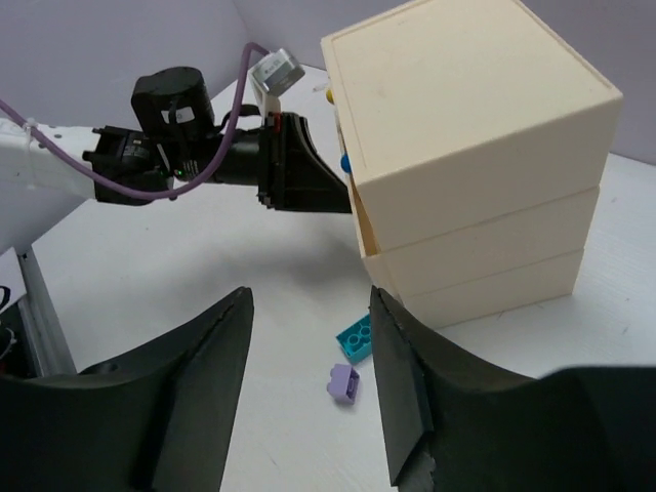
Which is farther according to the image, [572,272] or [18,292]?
[18,292]

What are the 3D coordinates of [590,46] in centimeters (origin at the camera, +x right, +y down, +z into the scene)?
(28.4, -22.3, 43.0)

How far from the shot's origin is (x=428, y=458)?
0.221ft

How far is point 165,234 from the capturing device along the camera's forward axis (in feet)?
2.33

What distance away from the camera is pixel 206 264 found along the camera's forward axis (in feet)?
2.06

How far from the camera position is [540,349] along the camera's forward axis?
396 mm

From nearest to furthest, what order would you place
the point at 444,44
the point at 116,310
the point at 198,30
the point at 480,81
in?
the point at 480,81, the point at 444,44, the point at 116,310, the point at 198,30

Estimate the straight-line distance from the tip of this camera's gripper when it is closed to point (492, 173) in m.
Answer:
0.18

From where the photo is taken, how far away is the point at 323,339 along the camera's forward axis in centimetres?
48.4

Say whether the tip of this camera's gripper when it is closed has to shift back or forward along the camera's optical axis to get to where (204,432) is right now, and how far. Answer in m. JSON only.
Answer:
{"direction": "back", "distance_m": 0.058}

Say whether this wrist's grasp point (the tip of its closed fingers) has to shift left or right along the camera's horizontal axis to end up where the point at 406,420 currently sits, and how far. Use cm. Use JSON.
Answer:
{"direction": "right", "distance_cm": 2.3}

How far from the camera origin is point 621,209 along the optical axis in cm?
45.1

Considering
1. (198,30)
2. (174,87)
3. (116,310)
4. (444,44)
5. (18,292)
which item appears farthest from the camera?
(198,30)

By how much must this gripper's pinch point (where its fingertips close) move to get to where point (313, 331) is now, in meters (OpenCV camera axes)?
(-0.012, 0.081, 0.346)

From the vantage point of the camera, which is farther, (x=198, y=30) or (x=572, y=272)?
(x=198, y=30)

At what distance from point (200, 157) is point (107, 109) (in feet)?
2.03

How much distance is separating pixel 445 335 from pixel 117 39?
0.87 metres

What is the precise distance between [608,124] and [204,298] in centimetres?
51.5

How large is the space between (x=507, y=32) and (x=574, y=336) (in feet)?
0.94

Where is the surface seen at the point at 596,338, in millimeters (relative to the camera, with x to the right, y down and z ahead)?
(259, 84, 385)

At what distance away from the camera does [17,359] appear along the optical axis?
0.64 meters

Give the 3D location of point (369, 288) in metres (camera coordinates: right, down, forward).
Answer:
(0.052, 0.045, 0.504)

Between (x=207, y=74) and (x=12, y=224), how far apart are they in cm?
54.7

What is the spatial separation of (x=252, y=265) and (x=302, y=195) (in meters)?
0.21

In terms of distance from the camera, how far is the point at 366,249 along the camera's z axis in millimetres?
332

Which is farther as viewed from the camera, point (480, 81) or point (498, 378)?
point (480, 81)

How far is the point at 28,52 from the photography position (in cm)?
74.7
